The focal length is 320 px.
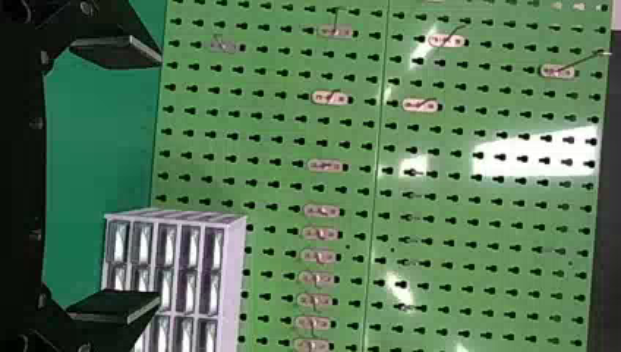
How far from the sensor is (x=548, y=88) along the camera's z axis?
69.6 cm

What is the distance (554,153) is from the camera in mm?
697

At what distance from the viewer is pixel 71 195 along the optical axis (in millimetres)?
475

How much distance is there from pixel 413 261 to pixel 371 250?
10.2 cm

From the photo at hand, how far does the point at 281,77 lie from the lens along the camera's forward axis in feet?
2.300

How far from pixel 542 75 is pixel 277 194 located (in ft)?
2.119

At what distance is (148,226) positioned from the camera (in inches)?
21.51

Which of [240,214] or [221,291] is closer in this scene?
[221,291]

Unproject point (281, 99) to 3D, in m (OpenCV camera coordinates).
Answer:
(-0.062, -0.176, 0.703)

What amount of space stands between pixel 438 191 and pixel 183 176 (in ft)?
1.882

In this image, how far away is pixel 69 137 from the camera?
1.525 ft

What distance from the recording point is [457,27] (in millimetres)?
687

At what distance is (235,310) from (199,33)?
0.609 metres

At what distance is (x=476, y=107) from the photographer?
699 mm

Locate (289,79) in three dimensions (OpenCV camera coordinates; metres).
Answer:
(-0.045, -0.219, 0.704)

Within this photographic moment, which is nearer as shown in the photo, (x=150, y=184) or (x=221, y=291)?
(x=221, y=291)

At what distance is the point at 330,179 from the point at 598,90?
62.5 cm

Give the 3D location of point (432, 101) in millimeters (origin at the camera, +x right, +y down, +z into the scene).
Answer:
(273, -169, 698)

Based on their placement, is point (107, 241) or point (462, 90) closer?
point (107, 241)

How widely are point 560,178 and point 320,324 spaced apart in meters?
0.626

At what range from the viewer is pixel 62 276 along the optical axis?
469 millimetres
